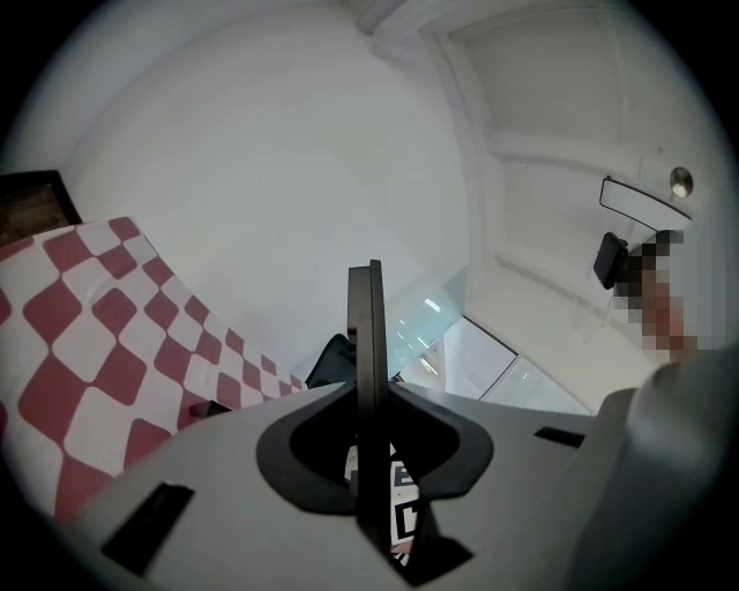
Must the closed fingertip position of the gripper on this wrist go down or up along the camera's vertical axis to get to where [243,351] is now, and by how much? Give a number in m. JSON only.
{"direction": "down", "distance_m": 0.107}

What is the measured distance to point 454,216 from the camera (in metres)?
1.372

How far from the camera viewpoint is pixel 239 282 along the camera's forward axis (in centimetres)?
87.3

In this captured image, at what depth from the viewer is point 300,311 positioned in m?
1.147

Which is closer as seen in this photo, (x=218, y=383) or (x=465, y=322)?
(x=218, y=383)

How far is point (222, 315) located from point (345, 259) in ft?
2.861

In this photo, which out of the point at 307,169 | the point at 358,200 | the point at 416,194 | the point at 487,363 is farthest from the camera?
the point at 487,363

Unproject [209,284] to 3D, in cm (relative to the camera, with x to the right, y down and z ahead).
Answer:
(-89.9, -6.9, 78.8)

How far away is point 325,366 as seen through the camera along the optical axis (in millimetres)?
977

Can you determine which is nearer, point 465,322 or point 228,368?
point 228,368

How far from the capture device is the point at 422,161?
1.006m

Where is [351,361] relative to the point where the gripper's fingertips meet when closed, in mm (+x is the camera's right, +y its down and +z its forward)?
(-119, 377, 996)

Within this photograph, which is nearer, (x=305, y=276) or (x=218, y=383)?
(x=218, y=383)

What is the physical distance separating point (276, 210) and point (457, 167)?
4.607 ft

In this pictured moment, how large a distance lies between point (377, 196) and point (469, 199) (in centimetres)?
123.5

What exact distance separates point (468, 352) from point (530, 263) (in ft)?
5.781

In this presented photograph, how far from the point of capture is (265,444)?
0.141 ft

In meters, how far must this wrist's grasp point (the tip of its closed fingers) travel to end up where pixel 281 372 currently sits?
0.582

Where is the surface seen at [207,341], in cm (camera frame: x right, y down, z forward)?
(-38.3, 10.6, 32.2)

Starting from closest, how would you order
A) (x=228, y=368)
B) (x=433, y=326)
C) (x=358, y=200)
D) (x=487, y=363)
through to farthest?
(x=228, y=368), (x=358, y=200), (x=433, y=326), (x=487, y=363)

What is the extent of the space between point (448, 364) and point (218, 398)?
3.963m

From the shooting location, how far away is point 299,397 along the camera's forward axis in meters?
0.082

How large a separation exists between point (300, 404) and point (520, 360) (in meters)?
2.472

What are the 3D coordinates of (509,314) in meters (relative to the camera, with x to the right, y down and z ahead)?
(1.956, 0.249, 2.029)

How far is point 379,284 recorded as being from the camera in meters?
0.114

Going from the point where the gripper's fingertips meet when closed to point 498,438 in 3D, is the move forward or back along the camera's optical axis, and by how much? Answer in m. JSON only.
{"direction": "back", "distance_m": 0.068}

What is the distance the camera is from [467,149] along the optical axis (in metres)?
1.275
